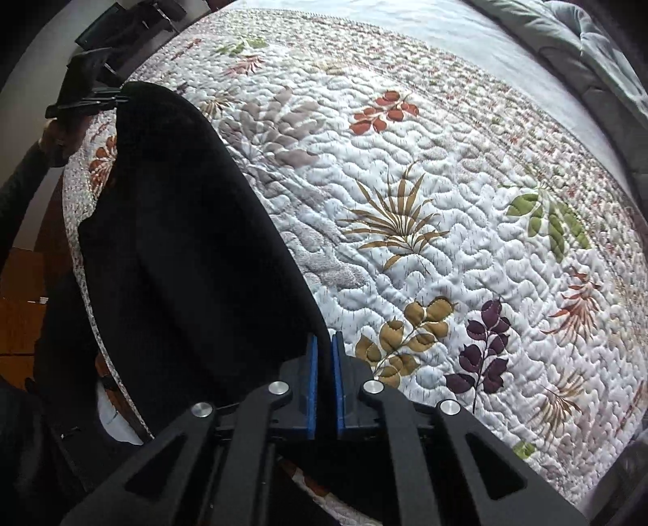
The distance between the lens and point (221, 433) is 6.2 cm.
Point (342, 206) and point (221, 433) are 21.0 cm apart.
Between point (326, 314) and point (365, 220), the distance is 9.3 cm.
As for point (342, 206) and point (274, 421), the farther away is point (342, 206).
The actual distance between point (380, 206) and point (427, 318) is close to 11.0 cm.
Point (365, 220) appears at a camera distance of 22.4 cm.
